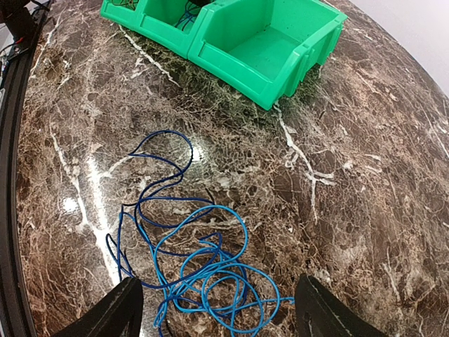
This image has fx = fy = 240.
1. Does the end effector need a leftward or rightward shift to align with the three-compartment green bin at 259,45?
right
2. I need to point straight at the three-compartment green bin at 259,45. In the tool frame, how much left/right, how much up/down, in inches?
right by 2.3 in / up by 4.5 in
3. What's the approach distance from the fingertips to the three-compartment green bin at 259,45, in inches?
11.7 in
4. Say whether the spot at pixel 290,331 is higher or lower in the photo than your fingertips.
lower
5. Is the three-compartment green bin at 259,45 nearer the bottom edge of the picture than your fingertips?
no
